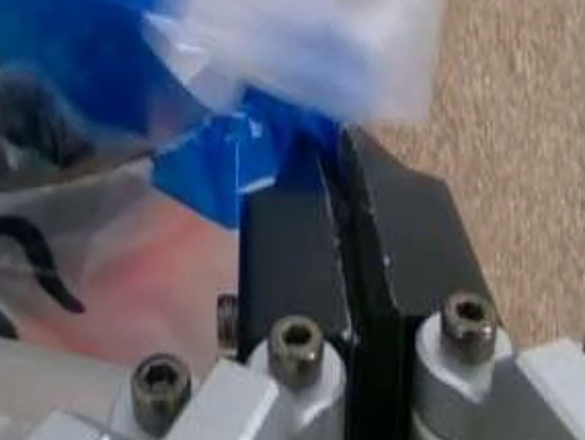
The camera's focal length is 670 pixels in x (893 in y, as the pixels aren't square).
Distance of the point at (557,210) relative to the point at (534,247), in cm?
2.6 cm or so.
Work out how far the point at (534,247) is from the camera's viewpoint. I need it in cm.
About 42.9 cm.
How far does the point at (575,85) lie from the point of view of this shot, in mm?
I'd estimate 462 mm.
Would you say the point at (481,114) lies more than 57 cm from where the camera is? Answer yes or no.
No
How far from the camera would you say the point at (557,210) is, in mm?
437 mm or so.
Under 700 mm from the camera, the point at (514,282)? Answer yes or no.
Yes
